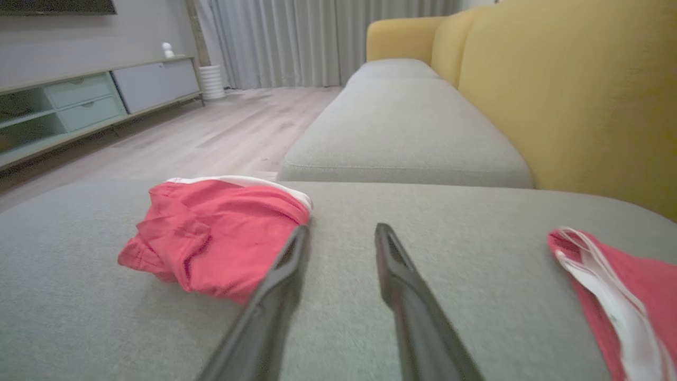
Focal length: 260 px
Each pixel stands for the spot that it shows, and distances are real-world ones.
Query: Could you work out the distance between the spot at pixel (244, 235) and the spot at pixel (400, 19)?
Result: 2.82 metres
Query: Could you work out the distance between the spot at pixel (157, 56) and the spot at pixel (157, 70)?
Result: 0.46 metres
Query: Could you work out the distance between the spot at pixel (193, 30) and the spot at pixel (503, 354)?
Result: 3.83 metres
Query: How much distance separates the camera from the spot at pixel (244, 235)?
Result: 0.24 metres
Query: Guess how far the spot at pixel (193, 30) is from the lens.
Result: 2.84 metres
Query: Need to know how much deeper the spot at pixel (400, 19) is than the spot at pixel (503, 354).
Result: 2.16 metres
